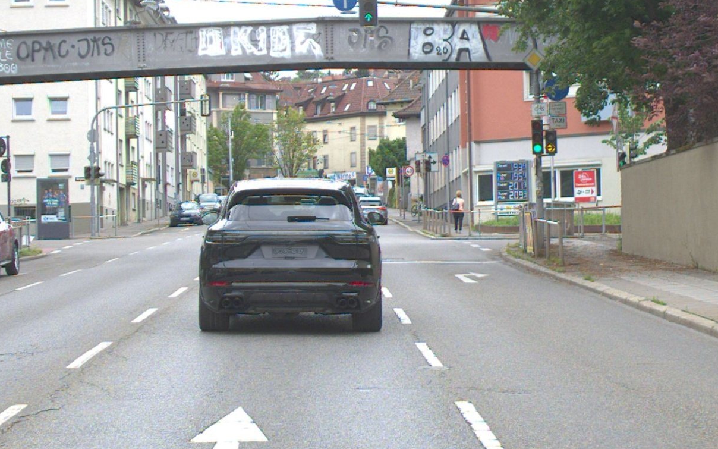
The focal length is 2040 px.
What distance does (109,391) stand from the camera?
15.8 metres

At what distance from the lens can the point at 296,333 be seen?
21.4 metres

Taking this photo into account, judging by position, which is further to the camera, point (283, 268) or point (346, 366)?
point (283, 268)

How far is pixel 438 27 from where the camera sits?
54190 millimetres

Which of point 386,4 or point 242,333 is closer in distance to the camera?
point 242,333

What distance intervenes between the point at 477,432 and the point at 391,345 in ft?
23.8

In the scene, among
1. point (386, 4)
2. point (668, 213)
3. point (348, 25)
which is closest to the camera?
point (668, 213)

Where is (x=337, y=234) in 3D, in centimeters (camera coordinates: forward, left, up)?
(2088, 22, -10)

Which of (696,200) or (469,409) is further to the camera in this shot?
(696,200)

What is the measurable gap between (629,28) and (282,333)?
18251mm

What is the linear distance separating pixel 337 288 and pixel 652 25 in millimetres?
12362

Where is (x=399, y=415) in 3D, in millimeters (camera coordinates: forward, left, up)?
(14163, -284, -1315)

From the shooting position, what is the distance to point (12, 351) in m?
19.9

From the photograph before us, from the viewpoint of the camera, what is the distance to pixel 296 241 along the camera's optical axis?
2082 cm

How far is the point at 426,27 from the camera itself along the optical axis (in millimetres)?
54199

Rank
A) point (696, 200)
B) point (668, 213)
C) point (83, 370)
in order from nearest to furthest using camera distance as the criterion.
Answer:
point (83, 370), point (696, 200), point (668, 213)

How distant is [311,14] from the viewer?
177 ft

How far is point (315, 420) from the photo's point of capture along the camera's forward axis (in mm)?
13727

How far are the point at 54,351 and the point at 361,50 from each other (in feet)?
115

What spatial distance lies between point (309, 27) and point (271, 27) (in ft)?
3.40

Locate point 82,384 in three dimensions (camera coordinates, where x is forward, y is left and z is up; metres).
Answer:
(16.18, 2.20, -1.26)

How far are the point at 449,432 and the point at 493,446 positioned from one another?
76 cm

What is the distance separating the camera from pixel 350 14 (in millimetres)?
54124
